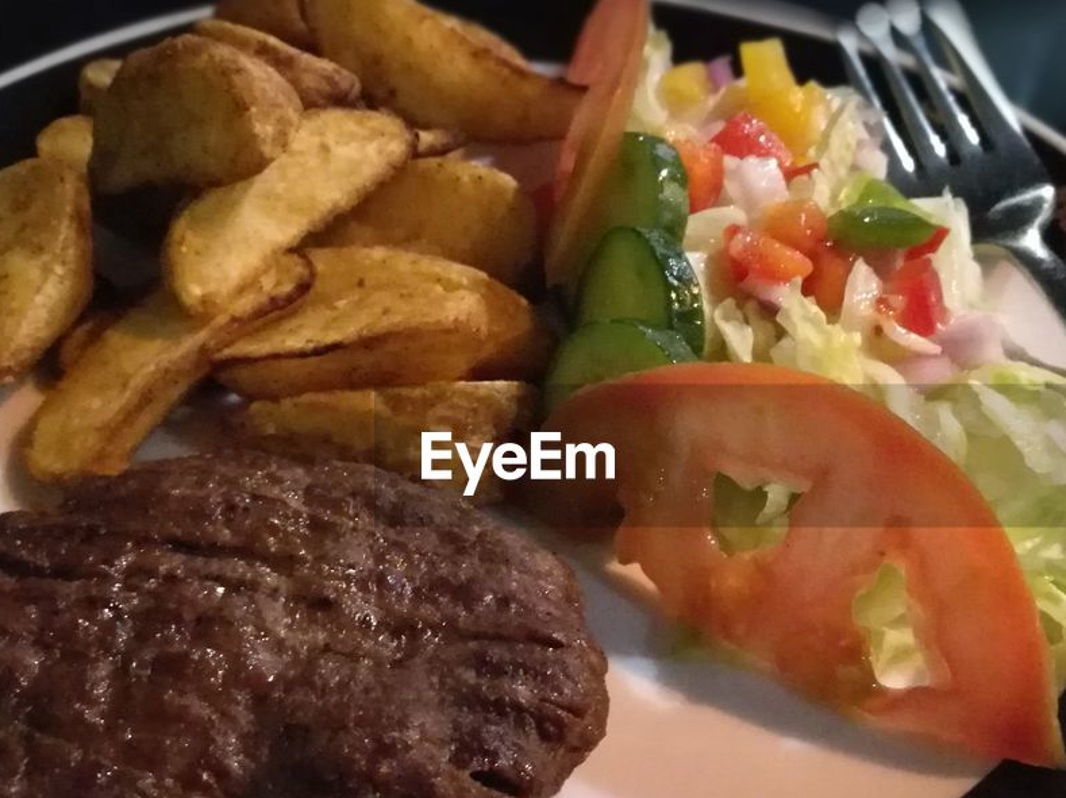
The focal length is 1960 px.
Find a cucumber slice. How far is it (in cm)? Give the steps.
Location: (608, 355)
Edges: (545, 380), (677, 336)
Size in the image = sqrt((677 - 545)^2 + (380 - 336)^2) = 139 px
Real size ≈ 2.2 cm
Depth = focal length * real size / size in the image = 1960 * 2.2 / 139 = 31.0 cm
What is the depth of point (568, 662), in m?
0.266
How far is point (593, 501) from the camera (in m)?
0.308
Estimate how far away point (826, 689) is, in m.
0.286
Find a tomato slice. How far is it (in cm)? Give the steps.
Location: (824, 547)
Edges: (596, 385), (1063, 751)
Size in the image = sqrt((1063 - 596)^2 + (751 - 385)^2) = 593 px
Real size ≈ 8.7 cm
Depth = focal length * real size / size in the image = 1960 * 8.7 / 593 = 28.8 cm
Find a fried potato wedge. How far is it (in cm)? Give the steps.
Location: (388, 327)
Edges: (215, 358), (534, 313)
Size in the image = sqrt((534 - 215)^2 + (358 - 313)^2) = 322 px
Real size ≈ 5.1 cm
Depth = focal length * real size / size in the image = 1960 * 5.1 / 322 = 31.0 cm
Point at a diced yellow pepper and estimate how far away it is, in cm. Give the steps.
Location: (781, 96)
Edges: (749, 41), (812, 147)
Size in the image = sqrt((812 - 749)^2 + (147 - 41)^2) = 123 px
Real size ≈ 2.4 cm
Depth = focal length * real size / size in the image = 1960 * 2.4 / 123 = 38.2 cm
